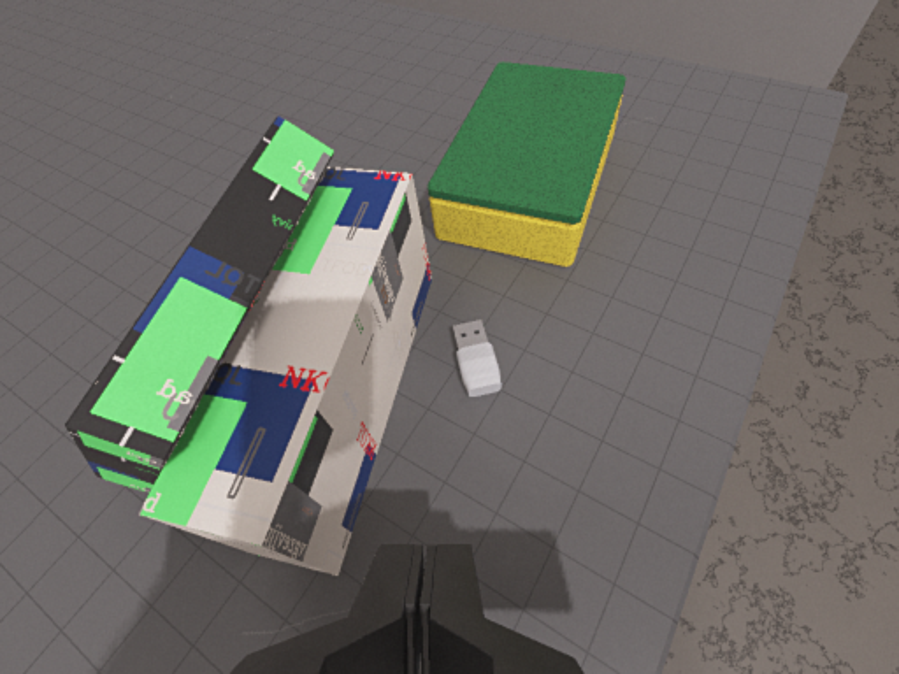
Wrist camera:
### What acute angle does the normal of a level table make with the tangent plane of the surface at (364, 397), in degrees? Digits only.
0

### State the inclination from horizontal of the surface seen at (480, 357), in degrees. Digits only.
1

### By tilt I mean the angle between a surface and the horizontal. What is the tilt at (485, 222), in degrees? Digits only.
89

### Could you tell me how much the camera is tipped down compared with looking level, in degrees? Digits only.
57

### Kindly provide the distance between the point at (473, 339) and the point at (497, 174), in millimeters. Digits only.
70

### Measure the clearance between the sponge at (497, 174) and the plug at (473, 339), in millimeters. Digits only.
40

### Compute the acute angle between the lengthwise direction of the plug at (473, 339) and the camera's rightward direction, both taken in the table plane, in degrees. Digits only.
79

